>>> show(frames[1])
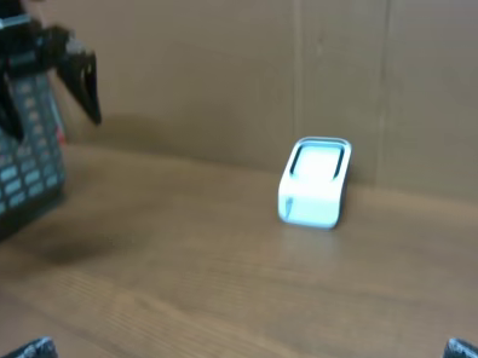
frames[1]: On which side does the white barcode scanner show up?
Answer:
right
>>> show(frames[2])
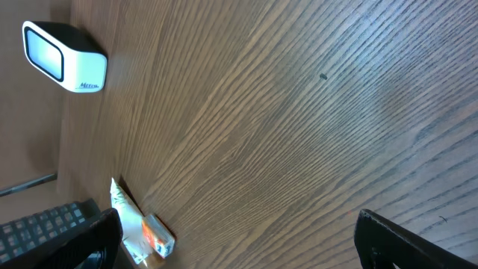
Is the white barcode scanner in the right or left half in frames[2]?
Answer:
left
